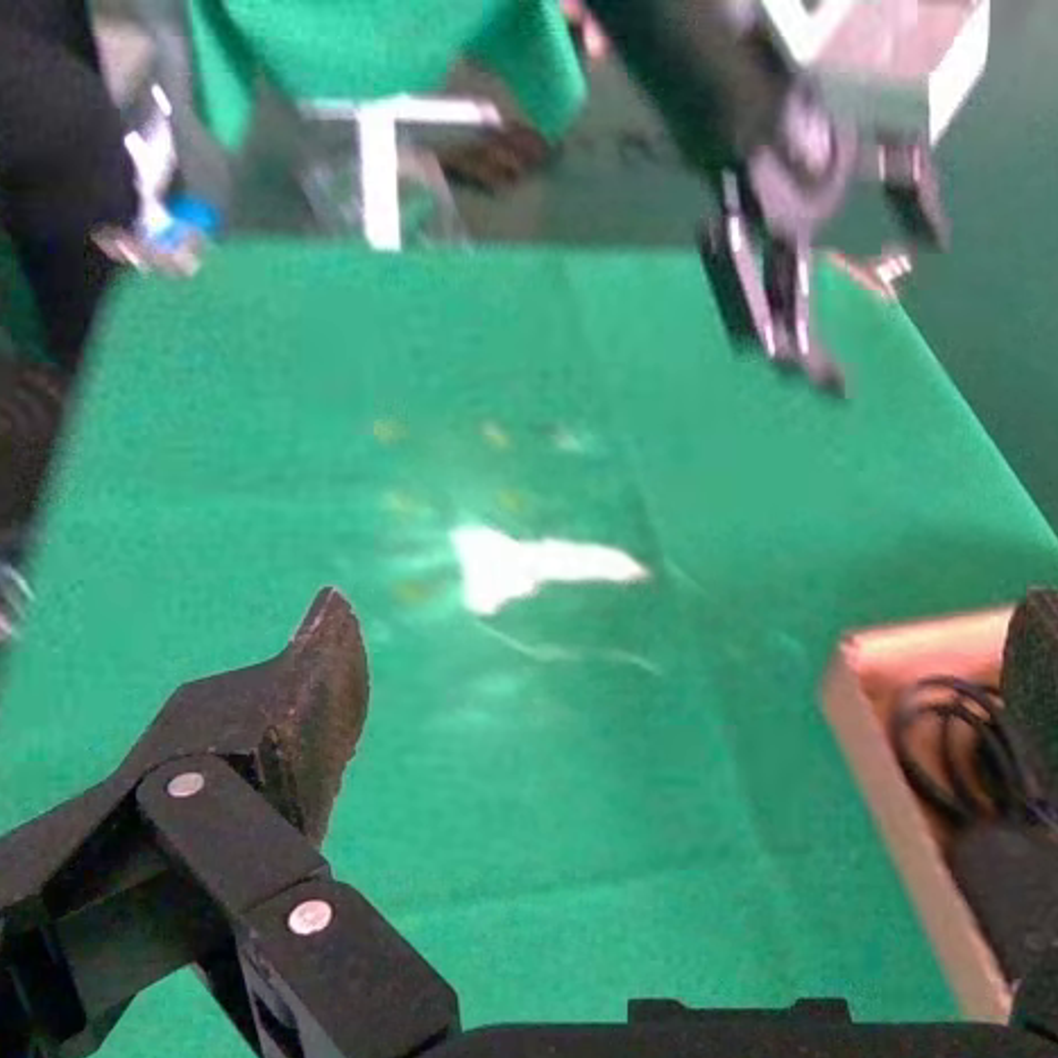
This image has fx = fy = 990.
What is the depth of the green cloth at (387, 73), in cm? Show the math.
Actual size ≈ 59.5 cm
Edge pixels: (198, 73), (581, 73)
Apparent size = 581 - 198 = 383 px
Depth = focal length × actual size / apparent size = 990 × 59.5 / 383 = 153.8 cm
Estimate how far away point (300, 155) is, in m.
2.394
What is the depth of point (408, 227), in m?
2.171
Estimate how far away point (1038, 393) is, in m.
2.011
